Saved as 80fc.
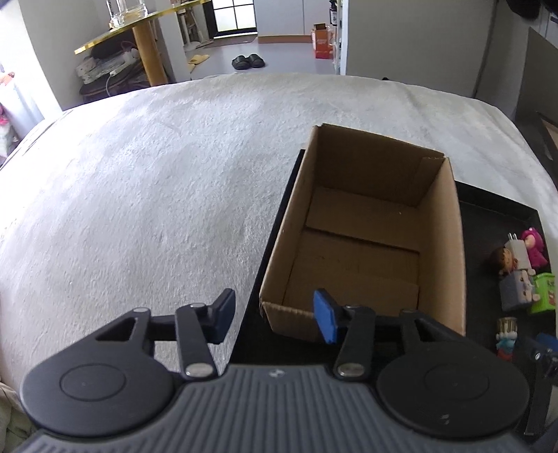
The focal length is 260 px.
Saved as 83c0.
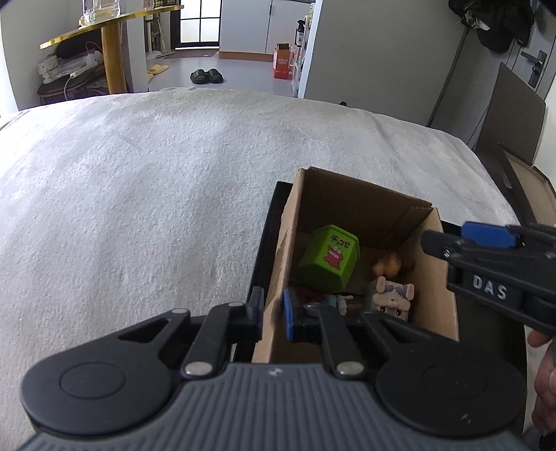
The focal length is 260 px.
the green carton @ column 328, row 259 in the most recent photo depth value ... 22.9 centimetres
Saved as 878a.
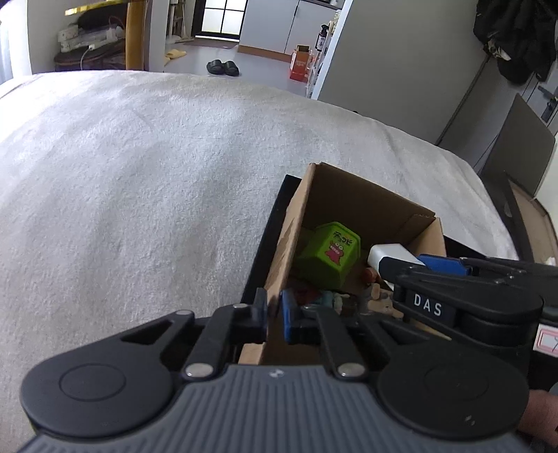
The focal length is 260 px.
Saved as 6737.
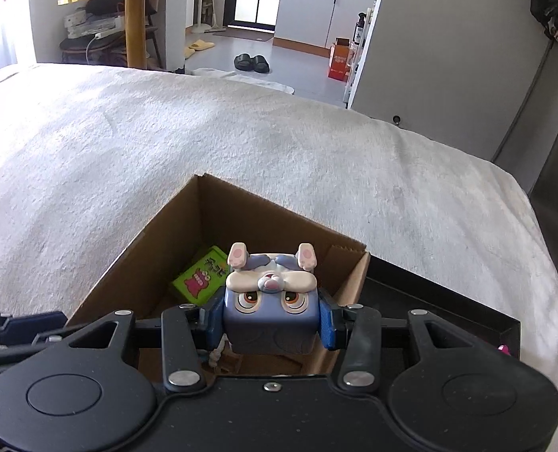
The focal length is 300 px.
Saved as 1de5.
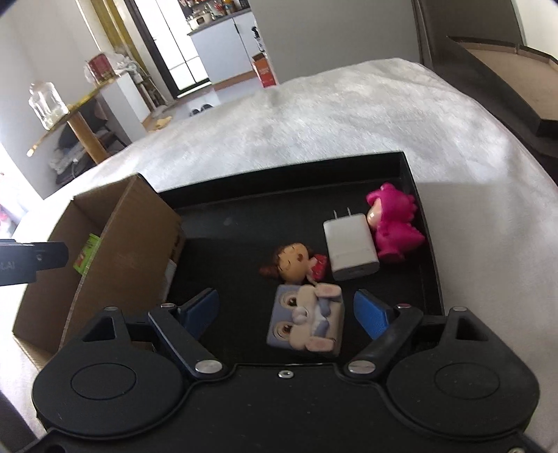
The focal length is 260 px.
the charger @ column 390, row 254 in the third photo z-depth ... 19.7 centimetres
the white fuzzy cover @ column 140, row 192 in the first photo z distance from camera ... 37.6 centimetres
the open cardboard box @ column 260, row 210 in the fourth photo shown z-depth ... 23.3 centimetres
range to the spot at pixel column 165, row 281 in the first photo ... 28.3 centimetres
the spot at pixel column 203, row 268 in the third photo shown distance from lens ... 25.8 centimetres
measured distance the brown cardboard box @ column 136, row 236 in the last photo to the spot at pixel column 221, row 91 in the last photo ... 261.4 centimetres
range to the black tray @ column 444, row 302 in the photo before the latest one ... 29.0 centimetres
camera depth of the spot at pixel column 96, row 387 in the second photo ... 4.3 centimetres
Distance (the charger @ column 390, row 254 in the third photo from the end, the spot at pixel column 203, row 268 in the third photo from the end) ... 18.1 centimetres
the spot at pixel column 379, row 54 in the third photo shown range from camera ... 114.9 centimetres
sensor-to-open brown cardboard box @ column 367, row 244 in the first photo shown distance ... 27.8 centimetres
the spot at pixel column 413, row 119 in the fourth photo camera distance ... 142.5 centimetres
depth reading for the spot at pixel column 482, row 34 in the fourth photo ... 95.2 centimetres
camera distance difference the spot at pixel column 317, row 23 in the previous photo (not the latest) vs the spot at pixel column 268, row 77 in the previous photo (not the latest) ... 34.6 centimetres
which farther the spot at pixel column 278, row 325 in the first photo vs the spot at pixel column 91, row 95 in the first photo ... the spot at pixel column 91, row 95 in the first photo
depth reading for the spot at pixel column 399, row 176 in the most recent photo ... 23.7 centimetres
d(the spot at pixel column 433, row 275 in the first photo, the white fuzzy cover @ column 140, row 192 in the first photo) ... 41.9 centimetres
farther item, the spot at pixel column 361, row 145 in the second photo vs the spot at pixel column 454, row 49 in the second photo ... the spot at pixel column 454, row 49 in the second photo
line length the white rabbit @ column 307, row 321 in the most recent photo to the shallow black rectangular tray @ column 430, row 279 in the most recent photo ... 8.9 centimetres
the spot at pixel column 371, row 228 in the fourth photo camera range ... 38.1 centimetres
